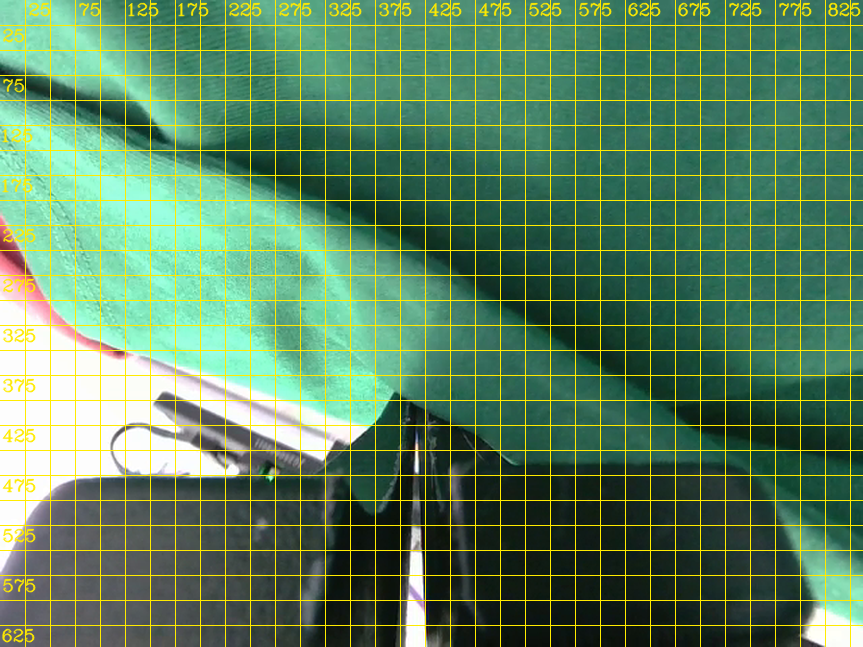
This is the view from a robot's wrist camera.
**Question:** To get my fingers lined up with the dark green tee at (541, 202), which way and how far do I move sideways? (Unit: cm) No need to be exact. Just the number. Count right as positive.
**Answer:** +2

